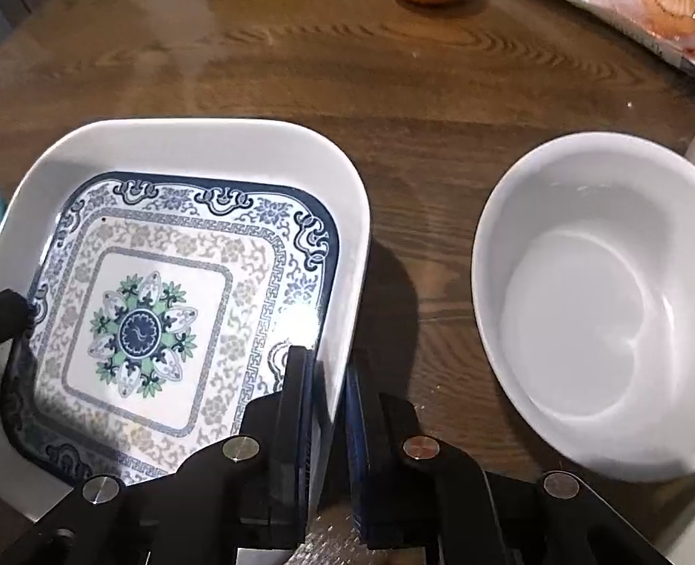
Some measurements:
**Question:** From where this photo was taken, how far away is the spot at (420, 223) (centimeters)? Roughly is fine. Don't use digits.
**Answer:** Nineteen centimetres

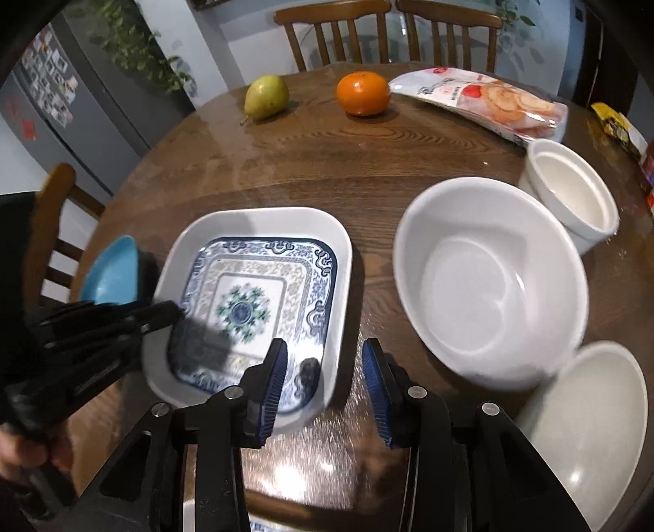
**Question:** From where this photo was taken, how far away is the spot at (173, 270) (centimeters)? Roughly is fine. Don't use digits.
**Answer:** Eighteen centimetres

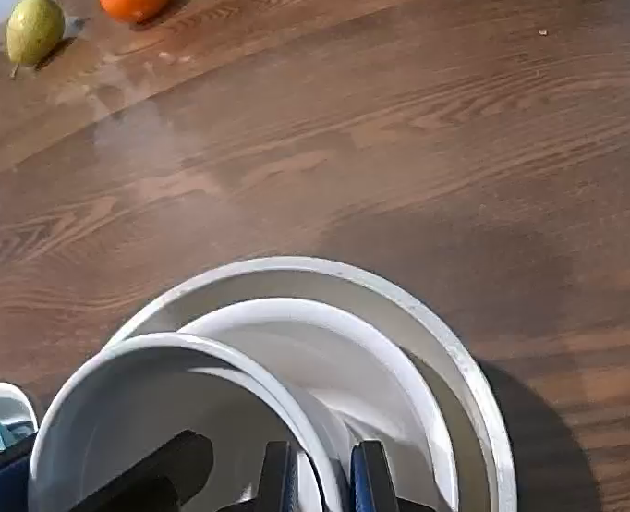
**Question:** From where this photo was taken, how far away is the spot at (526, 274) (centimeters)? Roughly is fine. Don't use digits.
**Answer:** Twenty centimetres

